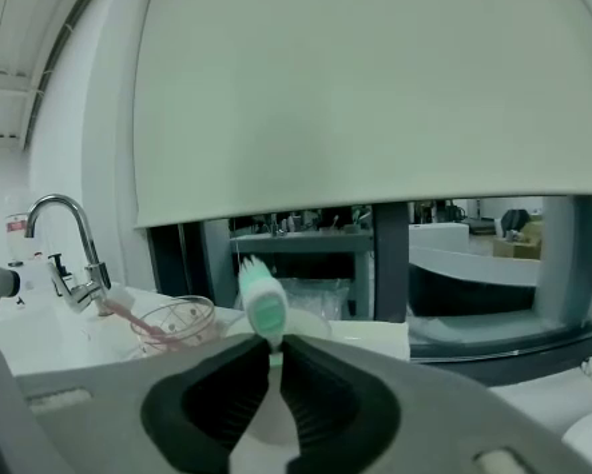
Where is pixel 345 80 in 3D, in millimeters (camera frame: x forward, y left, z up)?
(337, -103, 304)

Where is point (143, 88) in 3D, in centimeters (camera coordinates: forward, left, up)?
(51.1, 53.6, 54.8)

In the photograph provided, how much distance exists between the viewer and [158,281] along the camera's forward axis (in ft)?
2.204

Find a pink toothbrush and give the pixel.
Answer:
[128, 315]

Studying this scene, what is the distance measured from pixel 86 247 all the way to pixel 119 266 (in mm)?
331

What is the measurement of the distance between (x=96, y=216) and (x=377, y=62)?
86.1 cm

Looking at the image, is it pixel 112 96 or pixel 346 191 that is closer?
pixel 346 191

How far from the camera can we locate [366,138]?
346 mm

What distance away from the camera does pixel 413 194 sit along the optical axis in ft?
1.103

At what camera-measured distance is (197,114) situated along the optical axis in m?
0.451

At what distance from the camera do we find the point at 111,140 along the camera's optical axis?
19.52 inches

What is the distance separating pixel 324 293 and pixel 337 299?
4.8 cm

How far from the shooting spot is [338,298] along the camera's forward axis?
1.839ft

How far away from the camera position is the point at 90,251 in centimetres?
28.3

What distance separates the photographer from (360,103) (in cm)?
33.8

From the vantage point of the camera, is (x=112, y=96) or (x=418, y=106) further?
(x=112, y=96)

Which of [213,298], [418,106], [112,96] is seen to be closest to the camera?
[418,106]

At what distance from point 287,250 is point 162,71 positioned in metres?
0.939
